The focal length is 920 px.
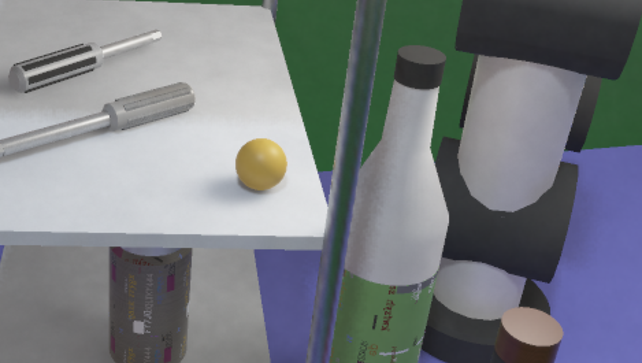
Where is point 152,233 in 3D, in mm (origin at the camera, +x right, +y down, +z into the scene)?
(-91, 28, 491)

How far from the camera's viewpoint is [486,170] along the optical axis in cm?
71.6

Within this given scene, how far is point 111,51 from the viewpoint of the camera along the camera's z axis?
66.5 cm

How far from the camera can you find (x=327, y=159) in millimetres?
2460

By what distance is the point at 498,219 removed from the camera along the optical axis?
73.6 centimetres

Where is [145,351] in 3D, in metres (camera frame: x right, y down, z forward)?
(-0.135, 0.131, 0.703)

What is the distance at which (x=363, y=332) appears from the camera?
2.127ft

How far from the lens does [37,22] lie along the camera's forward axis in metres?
0.726

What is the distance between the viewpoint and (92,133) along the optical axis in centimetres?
57.8

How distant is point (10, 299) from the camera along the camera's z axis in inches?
30.64

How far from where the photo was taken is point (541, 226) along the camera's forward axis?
0.730m
